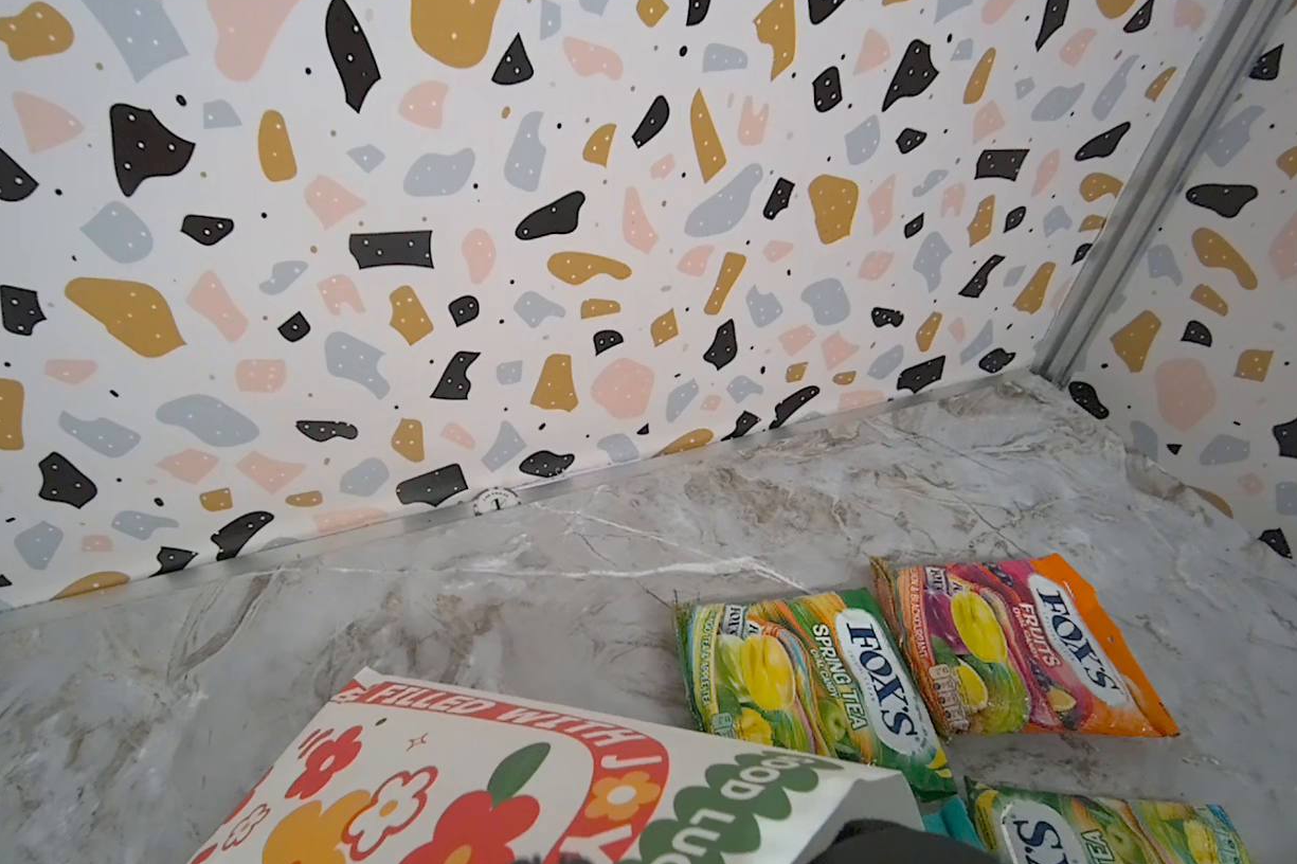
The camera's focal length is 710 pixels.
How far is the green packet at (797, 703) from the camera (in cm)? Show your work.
Actual span ≈ 14.3 cm
Edges: (695, 714), (917, 692)
Span in pixels = √((917 - 695)² + (714 - 692)²) = 223 px
Depth = focal length × actual span / span in pixels = 710 × 14.3 / 223 = 45.5 cm
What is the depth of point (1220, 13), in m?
0.561
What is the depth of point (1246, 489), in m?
0.635
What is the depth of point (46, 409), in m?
0.438
